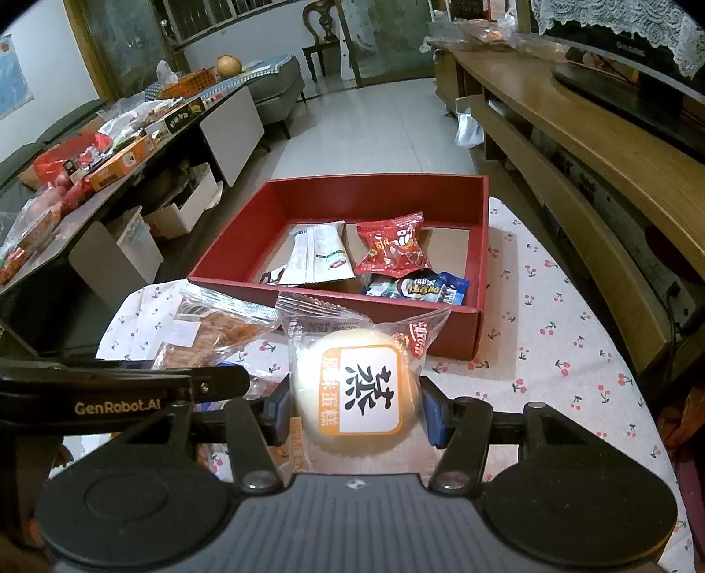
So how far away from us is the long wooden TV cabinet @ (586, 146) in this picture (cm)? 24.5 cm
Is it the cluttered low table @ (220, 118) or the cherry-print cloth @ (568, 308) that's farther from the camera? the cluttered low table
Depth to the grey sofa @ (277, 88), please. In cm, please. 130.4 cm
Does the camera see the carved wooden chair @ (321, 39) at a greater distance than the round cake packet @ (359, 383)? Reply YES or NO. YES
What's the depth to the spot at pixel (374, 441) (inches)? 4.2 in
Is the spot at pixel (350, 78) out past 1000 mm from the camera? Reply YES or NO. YES
